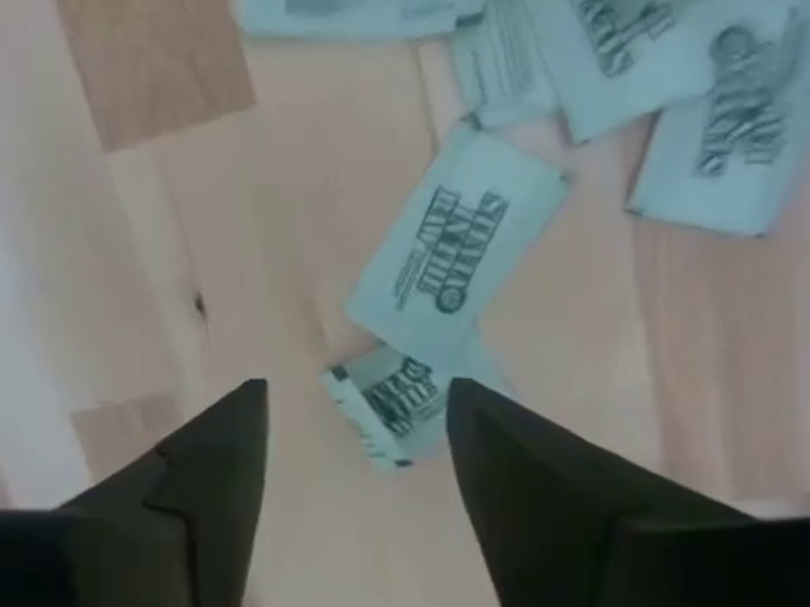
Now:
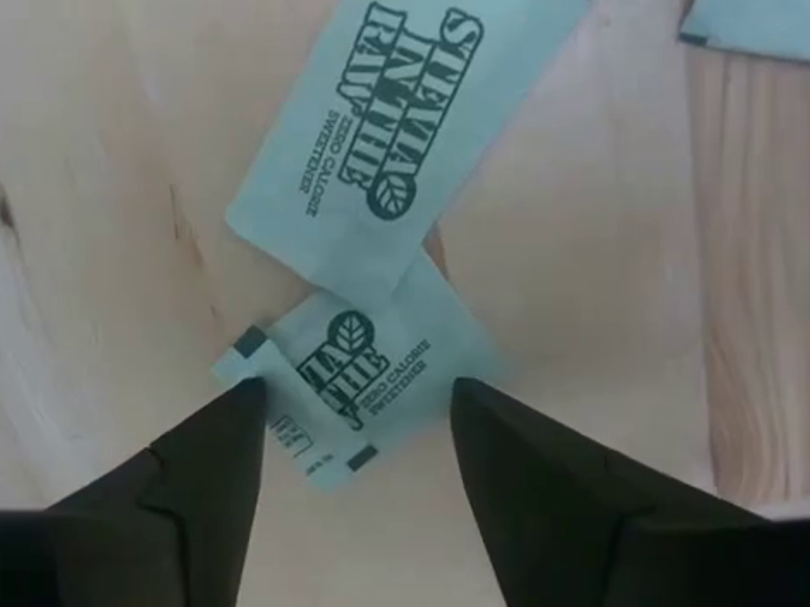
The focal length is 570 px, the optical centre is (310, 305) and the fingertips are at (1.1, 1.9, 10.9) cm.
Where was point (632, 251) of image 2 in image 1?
[600, 338]
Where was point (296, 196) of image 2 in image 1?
[389, 299]
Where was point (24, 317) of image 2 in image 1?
[204, 369]
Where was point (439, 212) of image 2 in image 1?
[481, 310]
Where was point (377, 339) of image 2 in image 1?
[432, 375]
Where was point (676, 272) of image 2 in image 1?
[629, 352]
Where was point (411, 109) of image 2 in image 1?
[463, 249]
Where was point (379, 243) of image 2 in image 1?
[442, 327]
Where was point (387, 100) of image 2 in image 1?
[448, 243]
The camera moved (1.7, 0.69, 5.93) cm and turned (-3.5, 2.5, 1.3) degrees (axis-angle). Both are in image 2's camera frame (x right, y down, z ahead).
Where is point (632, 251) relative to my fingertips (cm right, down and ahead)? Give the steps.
Match in image 1: (600, 338)
Lens distortion: small
Without the rotation = (600, 338) rotated by (3.5, -2.5, -1.3) degrees = (569, 297)
Shift in x = 569 - 632 = -63 px
Pixels from centre = 569 - 310 = 259 px
Depth = (focal length * move right - pixels from centre * move ahead) / shift = (570 * 1.7 - 259 * 5.93) / (-63) = (969 - 1535.87) / (-63) = -566.87 / (-63) = 9.0 cm
Right of the camera = (x - centre x) * depth / focal length = (632 - 310) * 9.0 / 570 = 5.1 cm
Down from the camera = (y - centre y) * depth / focal length = (251 - 305) * 9.0 / 570 = -0.9 cm
From the fingertips = (right, down, depth) - fingertips = (5.1, -0.9, 9.0) - (1.1, 1.9, 10.9) = (4.0, -2.8, -1.9) cm
Between the fingers? no
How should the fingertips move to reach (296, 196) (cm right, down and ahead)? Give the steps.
Match in image 1: (389, 299)
Lens distortion: small
Without the rotation = (389, 299) rotated by (3.5, -2.5, -1.3) degrees = (363, 263)
Shift in x = 363 - 296 = 67 px
Pixels from centre = 363 - 310 = 53 px
Depth = (focal length * move right - pixels from centre * move ahead) / shift = (570 * 1.7 - 53 * 5.93) / 67 = (969 - 314.29) / 67 = 654.71 / 67 = 9.8 cm
Right of the camera = (x - centre x) * depth / focal length = (296 - 310) * 9.8 / 570 = -0.2 cm
Down from the camera = (y - centre y) * depth / focal length = (196 - 305) * 9.8 / 570 = -1.9 cm
From the fingertips = (right, down, depth) - fingertips = (-0.2, -1.9, 9.8) - (1.1, 1.9, 10.9) = (-1.3, -3.8, -1.1) cm
Between the fingers? no
